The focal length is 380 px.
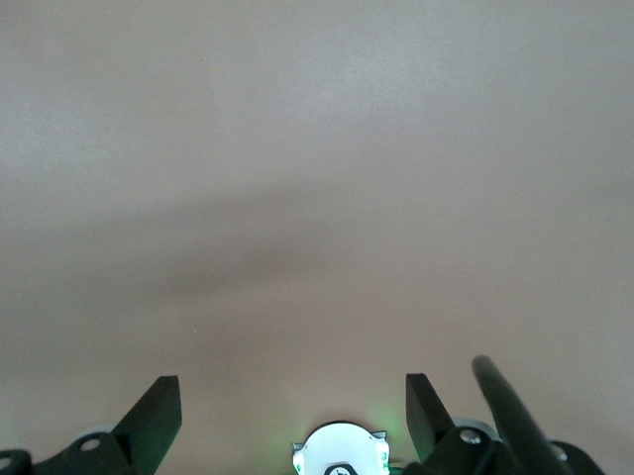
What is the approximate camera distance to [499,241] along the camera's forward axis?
63.8 cm

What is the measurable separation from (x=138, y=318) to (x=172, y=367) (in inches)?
4.46

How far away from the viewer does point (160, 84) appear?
0.570 m

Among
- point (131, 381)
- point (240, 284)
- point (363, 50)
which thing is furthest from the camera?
point (131, 381)

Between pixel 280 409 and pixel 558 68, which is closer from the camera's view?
pixel 558 68

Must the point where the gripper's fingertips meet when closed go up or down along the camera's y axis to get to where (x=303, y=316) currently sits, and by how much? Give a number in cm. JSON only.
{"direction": "down", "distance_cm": 7.6}

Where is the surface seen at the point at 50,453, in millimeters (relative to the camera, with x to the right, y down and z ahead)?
(-537, 428, 757)

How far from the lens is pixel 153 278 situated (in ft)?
2.154

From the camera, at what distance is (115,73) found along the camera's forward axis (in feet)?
1.854

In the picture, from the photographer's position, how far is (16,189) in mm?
613

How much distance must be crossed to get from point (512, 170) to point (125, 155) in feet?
2.010

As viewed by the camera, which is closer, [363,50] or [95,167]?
[363,50]

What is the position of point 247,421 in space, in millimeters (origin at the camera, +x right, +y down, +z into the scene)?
(-140, 353, 739)

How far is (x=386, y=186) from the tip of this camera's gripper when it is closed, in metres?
0.486

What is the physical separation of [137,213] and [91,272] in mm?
139

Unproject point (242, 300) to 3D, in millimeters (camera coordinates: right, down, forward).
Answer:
(-135, 107, 668)

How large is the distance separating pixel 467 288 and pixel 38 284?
744 millimetres

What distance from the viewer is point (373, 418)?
73.8 cm

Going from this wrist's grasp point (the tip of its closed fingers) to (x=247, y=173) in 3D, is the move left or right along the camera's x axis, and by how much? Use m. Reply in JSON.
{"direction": "left", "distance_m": 0.104}

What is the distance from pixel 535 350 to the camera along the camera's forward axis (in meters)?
0.697

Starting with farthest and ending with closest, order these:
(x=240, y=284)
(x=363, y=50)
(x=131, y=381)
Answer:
(x=131, y=381), (x=240, y=284), (x=363, y=50)

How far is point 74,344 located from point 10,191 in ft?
0.940

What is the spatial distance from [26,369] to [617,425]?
44.62 inches

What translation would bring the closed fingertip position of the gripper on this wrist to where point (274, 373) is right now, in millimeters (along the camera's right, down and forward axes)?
(-72, 190, 545)

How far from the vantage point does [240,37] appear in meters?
0.552

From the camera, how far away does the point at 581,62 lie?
56.2cm

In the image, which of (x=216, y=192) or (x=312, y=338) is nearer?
(x=216, y=192)
